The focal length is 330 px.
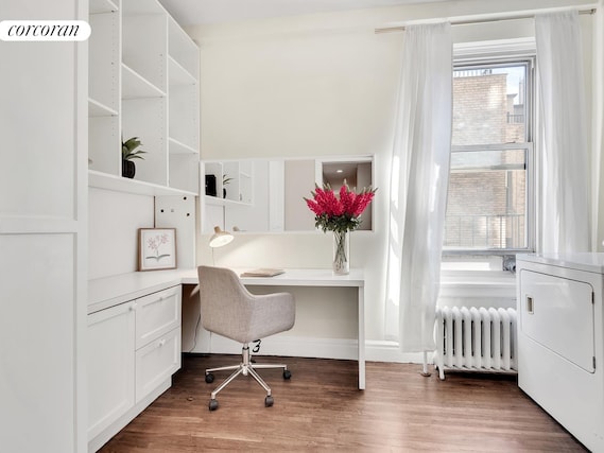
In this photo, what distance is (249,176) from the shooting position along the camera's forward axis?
2.70m

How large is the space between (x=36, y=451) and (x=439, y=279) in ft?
7.30

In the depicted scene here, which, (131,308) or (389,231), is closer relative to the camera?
(131,308)

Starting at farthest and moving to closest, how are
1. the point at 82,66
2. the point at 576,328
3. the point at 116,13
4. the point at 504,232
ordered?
1. the point at 504,232
2. the point at 116,13
3. the point at 576,328
4. the point at 82,66

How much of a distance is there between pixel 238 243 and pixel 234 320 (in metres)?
0.93

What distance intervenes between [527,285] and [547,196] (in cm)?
66

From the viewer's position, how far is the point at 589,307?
1.42m

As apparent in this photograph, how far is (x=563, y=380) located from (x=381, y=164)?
66.8 inches

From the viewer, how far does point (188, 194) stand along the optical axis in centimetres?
268

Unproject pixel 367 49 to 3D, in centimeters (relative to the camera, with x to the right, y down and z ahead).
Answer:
(51, -137, 250)

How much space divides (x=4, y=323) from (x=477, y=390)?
2.37 meters

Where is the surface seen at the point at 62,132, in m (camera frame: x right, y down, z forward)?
(-0.83, -0.33, 1.17)

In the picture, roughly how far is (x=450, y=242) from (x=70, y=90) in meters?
2.44

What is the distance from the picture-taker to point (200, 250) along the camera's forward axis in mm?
2776

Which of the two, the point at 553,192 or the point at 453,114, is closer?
the point at 553,192

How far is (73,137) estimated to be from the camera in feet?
3.99

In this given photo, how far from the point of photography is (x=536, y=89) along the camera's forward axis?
232 centimetres

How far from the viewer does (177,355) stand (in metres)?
2.18

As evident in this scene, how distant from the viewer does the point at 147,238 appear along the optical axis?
250 cm

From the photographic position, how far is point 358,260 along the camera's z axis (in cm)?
255

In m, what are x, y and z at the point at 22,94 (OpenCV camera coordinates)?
(-0.86, -0.40, 1.04)

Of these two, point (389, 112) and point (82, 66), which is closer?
point (82, 66)

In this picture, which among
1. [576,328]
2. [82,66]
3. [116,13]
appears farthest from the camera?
[116,13]
